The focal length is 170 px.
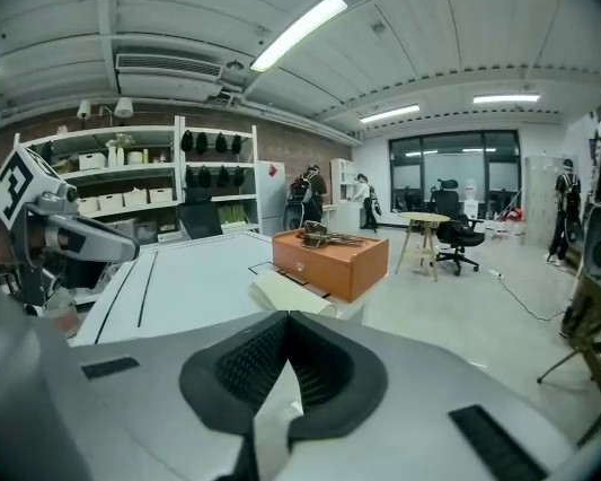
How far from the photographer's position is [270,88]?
226.5cm

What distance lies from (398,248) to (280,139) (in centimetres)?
308.3

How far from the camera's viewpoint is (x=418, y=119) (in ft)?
10.527

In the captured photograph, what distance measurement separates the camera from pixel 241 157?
2434 millimetres

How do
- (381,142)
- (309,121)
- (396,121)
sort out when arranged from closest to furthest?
1. (309,121)
2. (396,121)
3. (381,142)

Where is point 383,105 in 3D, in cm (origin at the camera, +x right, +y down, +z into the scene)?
(183.5, -284.4, 280.9)

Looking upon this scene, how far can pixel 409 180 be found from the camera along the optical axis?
13.352 feet

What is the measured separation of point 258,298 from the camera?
286 millimetres

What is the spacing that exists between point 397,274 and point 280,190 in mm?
2000

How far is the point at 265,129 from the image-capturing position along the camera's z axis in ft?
9.219

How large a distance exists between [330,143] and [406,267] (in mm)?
3650

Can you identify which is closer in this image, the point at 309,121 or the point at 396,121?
the point at 309,121

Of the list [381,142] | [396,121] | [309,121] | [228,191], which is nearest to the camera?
[228,191]

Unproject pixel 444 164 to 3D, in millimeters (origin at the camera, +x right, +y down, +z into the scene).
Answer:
(3653, -1826, 3295)

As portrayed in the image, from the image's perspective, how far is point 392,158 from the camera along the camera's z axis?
13.845 ft

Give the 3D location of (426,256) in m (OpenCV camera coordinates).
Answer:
(1.447, 0.207, 1.714)

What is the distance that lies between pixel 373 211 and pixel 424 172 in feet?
5.786

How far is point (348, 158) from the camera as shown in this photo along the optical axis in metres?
4.781

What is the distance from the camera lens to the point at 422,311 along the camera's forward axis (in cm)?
126.0

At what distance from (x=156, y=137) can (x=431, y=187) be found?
5597 mm

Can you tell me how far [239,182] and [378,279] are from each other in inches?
80.47

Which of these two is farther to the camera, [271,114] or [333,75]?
[271,114]
